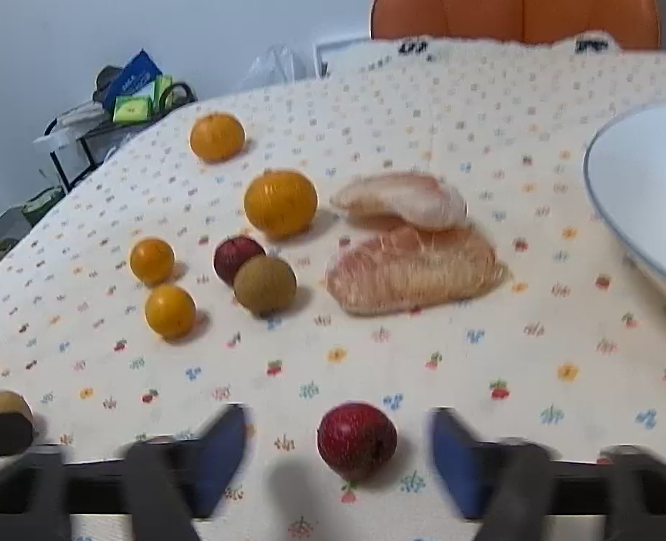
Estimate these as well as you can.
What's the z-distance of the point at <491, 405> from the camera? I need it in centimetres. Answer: 17 cm.
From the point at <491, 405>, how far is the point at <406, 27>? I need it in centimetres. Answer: 77 cm.
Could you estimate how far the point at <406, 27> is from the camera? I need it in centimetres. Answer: 80 cm.
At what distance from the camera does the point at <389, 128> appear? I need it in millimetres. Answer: 389 mm.
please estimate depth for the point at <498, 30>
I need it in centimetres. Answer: 77 cm.
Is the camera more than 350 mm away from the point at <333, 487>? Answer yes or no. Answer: No.
